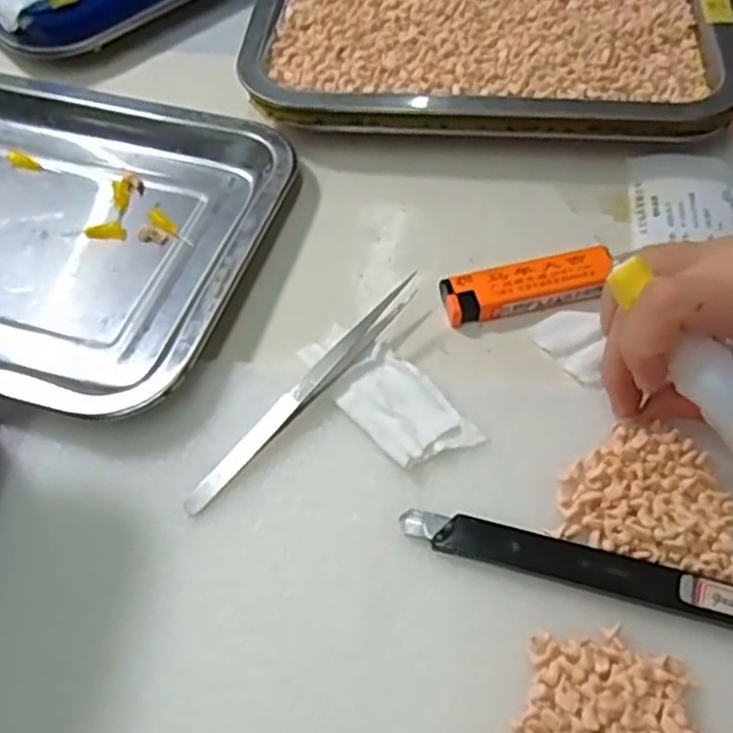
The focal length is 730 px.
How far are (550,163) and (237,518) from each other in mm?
238

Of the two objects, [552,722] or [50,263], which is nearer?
[552,722]

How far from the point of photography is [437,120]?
1.212ft

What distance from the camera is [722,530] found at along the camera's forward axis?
0.876ft

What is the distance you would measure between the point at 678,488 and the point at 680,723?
0.085 m

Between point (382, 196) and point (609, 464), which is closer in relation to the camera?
point (609, 464)

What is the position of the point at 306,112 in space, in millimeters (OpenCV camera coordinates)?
(-31, -131, 375)

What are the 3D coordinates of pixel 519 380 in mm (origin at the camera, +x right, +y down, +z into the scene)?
(67, 6, 316)

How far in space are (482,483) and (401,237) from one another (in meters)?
0.139

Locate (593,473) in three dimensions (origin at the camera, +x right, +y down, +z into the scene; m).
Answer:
(0.088, 0.042, 0.280)

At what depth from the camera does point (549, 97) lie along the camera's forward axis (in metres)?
0.368

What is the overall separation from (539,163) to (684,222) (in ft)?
0.258

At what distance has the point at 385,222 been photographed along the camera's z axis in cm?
36.9

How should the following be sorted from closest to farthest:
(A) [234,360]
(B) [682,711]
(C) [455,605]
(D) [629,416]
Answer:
(B) [682,711] < (C) [455,605] < (D) [629,416] < (A) [234,360]

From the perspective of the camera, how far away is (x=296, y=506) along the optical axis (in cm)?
28.5

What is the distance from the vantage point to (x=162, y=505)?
287 mm

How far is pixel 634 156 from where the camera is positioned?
374 mm

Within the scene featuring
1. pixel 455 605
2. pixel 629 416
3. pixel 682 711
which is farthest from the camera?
pixel 629 416

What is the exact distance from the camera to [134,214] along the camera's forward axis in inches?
14.58

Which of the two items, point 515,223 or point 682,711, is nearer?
point 682,711

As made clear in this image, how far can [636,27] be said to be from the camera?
1.299 feet

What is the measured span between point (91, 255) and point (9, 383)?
0.278 ft

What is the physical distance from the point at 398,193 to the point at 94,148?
0.553 feet
